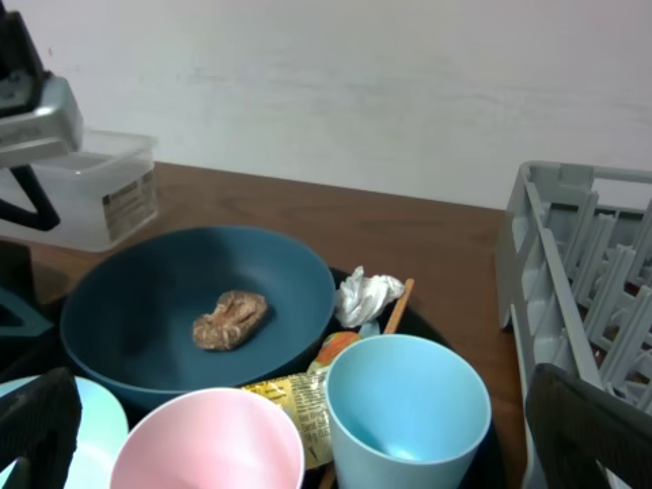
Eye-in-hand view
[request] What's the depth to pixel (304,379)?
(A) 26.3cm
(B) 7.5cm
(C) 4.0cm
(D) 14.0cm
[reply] A
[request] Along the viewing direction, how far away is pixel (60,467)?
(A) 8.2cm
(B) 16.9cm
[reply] A
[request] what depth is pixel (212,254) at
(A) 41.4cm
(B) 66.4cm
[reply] A
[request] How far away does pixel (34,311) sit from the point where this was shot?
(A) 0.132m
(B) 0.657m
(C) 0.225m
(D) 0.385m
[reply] C
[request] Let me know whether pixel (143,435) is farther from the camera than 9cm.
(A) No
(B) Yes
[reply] B
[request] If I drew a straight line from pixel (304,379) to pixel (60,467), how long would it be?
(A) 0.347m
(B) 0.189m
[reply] B
